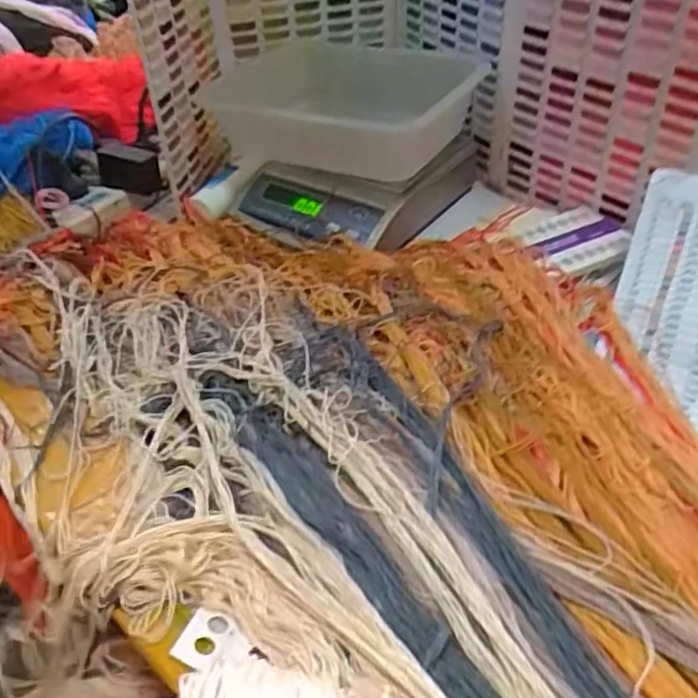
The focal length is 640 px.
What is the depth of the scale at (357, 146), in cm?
72.5
